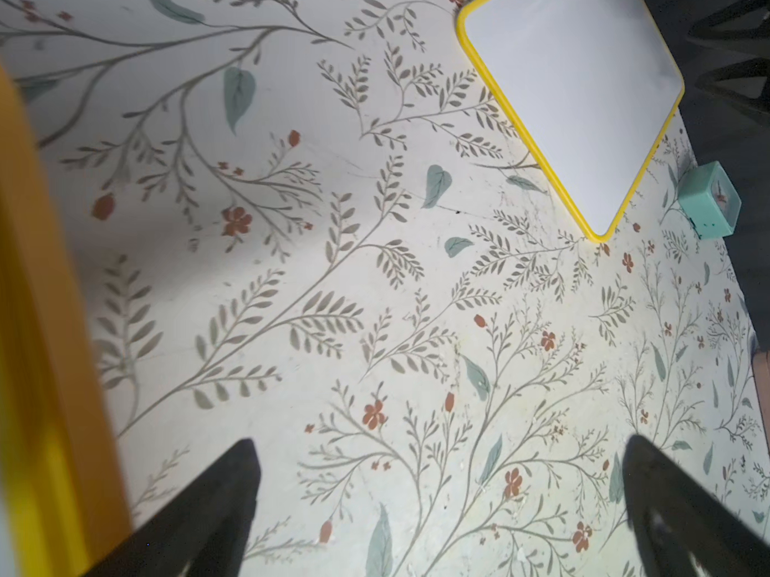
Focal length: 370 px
For the whiteboard near [558, 35], what's the left/right correction for the gripper? Estimate: 4.3 inches to the right.
If we only count the gripper's forward direction, how far is the whiteboard near [558, 35] from the fingertips? 12.6 inches or so.
